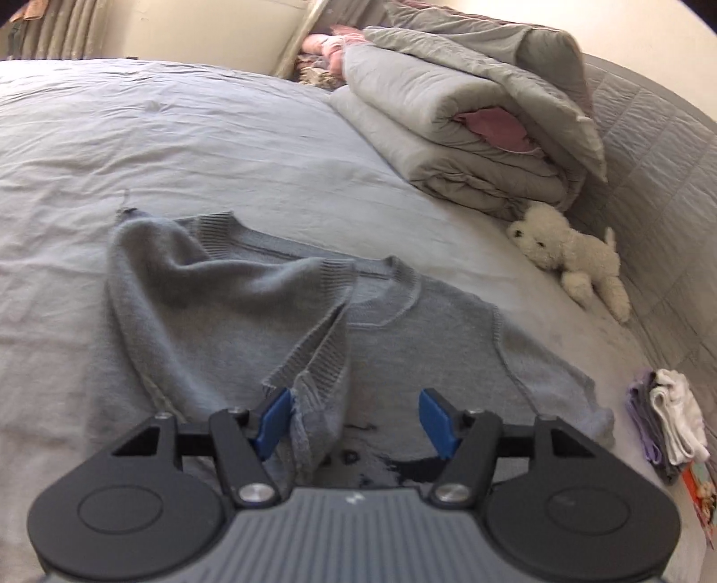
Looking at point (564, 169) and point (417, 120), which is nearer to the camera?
point (417, 120)

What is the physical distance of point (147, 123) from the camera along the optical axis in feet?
1.186

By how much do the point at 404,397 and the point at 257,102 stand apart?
730 millimetres

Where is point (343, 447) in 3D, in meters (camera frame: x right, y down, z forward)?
(-0.006, 0.070, 0.168)

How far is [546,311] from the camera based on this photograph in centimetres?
42.0

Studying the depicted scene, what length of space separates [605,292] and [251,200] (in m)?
0.676

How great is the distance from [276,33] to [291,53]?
0.717ft

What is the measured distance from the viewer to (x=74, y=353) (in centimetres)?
13.5

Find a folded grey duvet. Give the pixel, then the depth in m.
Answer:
[470,135], 0.517 m

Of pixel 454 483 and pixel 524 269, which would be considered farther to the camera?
pixel 524 269

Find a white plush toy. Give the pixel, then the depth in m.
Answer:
[574, 255], 0.494 m

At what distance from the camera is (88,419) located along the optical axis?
11.4cm

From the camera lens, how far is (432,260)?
0.372 metres

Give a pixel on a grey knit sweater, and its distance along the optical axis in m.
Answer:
(403, 341), 0.249 m

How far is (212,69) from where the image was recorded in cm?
81.9

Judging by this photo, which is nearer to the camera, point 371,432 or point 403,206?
point 371,432

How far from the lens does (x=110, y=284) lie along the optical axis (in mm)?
150

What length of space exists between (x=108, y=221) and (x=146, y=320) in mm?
137

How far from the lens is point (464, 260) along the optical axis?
41.1 centimetres

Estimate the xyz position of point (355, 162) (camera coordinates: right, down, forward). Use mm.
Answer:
(2, -251, 513)
